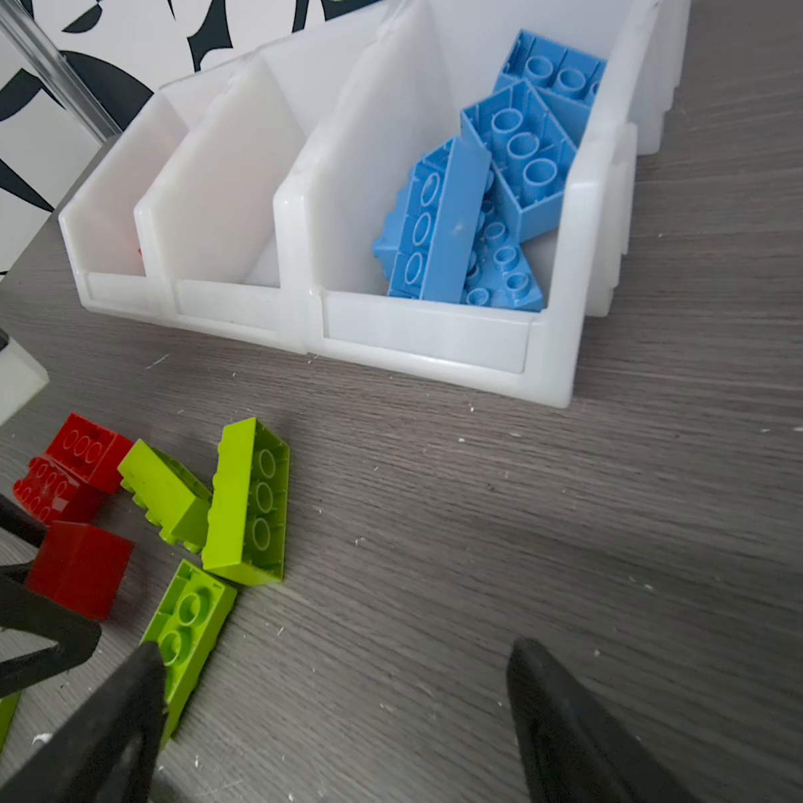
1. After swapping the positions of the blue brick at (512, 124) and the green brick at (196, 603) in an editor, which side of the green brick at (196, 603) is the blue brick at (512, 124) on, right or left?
Left
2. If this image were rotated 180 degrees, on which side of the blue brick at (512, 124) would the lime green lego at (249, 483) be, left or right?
Right
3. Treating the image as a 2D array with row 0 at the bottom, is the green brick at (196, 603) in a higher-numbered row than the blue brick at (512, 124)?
No
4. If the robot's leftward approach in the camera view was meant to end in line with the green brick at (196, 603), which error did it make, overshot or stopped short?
Stopped short
